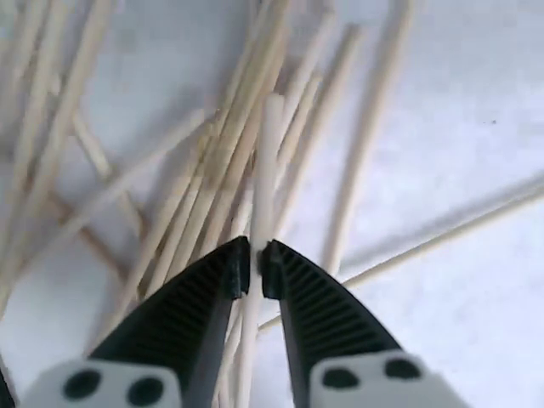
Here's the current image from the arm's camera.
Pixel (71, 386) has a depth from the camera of 0.071 meters.
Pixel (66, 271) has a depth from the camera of 0.174 meters.
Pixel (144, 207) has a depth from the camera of 0.159 meters.
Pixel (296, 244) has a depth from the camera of 0.163 meters.
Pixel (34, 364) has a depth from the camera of 0.201 meters.
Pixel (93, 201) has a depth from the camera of 0.158 meters.
